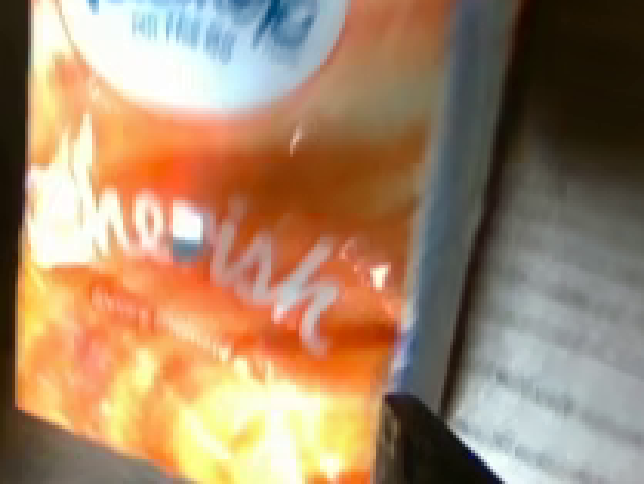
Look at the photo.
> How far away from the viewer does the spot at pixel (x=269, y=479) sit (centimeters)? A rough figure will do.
From the viewpoint of this photo, the spot at pixel (x=269, y=479) is 12 centimeters away.
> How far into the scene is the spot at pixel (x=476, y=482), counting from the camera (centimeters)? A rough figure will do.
From where the picture was taken, the spot at pixel (x=476, y=482) is about 9 centimeters away.
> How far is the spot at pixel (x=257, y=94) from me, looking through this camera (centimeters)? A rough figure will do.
The depth of the spot at pixel (x=257, y=94) is 10 centimeters.
